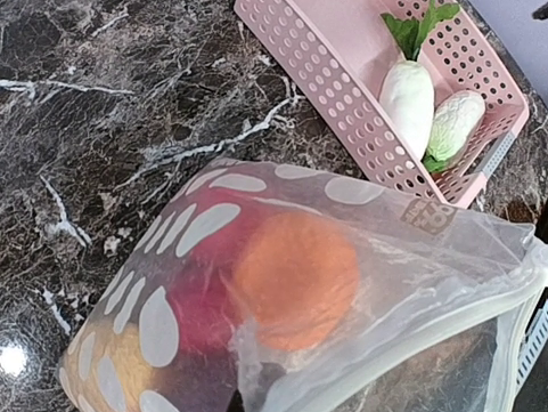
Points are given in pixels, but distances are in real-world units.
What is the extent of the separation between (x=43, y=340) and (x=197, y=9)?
33.4 cm

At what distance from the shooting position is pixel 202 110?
1.097ft

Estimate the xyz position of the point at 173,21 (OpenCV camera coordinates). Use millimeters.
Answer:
(-95, -179, 341)

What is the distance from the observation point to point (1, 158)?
268mm

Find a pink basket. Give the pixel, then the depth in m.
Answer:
(329, 16), 0.400 m

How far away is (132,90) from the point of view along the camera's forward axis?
0.316 m

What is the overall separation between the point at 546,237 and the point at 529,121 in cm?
17.8

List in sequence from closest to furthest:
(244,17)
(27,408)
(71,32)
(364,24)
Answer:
(27,408) → (71,32) → (244,17) → (364,24)

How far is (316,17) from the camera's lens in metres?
0.394

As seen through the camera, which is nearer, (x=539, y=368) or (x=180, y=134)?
(x=180, y=134)

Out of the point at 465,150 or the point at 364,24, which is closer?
the point at 465,150

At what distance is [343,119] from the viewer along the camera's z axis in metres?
0.343

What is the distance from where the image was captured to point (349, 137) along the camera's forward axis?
1.159 ft

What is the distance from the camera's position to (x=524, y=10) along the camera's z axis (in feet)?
1.657

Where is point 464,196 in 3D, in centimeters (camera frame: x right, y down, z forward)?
(16.2, -0.7, 30.6)

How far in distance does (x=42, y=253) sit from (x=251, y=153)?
196 millimetres

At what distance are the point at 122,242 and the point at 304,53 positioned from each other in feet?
0.725

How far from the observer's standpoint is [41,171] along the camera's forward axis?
0.914ft
